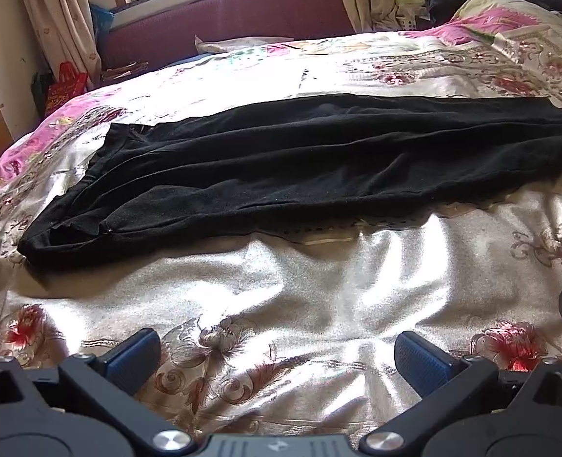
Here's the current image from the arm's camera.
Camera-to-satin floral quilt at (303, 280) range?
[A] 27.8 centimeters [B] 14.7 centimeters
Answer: A
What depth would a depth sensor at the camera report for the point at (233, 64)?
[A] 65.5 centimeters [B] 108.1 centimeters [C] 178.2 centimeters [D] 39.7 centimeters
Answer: B
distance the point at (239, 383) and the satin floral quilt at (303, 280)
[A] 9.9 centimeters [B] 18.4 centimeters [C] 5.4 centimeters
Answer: A
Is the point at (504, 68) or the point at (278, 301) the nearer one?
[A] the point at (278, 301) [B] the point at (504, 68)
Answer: A
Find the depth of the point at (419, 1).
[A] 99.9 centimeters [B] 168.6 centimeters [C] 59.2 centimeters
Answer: B
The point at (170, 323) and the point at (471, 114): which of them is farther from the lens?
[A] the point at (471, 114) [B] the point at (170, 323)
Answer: A
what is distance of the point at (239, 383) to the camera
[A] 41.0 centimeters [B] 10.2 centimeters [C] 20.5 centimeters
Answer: C
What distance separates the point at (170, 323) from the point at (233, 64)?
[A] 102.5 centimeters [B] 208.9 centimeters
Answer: A
